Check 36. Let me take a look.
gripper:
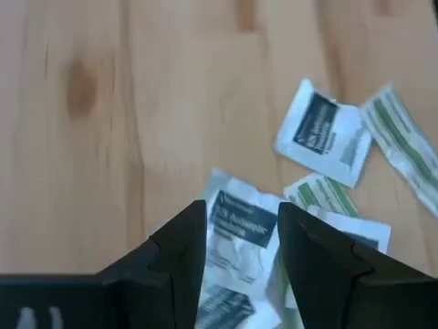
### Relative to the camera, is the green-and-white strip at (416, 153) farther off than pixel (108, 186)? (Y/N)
Y

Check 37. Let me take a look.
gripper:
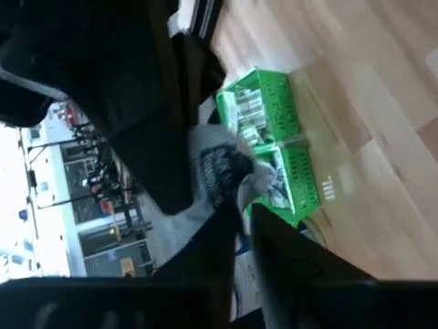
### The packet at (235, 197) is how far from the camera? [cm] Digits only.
10.6

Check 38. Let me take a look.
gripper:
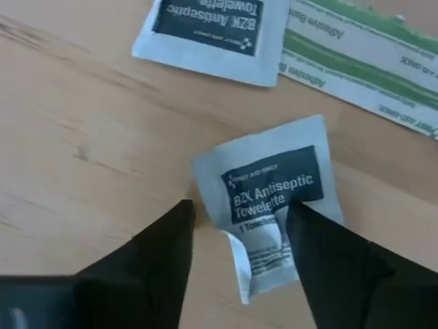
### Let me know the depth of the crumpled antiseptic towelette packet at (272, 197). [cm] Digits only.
11.0

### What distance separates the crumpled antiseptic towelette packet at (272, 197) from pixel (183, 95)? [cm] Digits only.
5.0

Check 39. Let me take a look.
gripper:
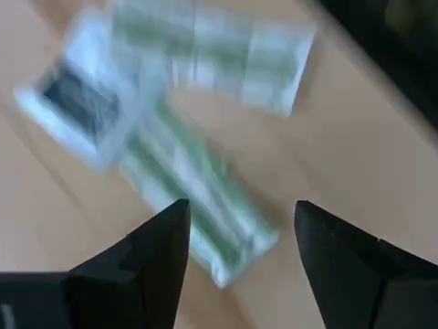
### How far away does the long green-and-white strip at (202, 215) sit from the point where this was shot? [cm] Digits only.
13.4

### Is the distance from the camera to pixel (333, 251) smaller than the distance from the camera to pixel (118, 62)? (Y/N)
Y

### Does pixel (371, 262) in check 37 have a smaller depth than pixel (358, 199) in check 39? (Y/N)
N

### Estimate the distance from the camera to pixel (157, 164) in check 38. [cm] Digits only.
11.1

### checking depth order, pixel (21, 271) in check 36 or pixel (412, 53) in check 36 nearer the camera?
pixel (21, 271) in check 36

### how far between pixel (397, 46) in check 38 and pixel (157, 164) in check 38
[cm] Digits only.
10.2

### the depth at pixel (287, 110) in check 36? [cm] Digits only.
18.5

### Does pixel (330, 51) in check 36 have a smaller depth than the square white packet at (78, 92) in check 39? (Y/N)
N

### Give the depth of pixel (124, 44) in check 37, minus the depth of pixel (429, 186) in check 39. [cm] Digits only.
-2.8

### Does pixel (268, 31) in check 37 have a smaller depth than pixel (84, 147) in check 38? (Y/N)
N

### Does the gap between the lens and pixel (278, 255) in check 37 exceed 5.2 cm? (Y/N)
Y

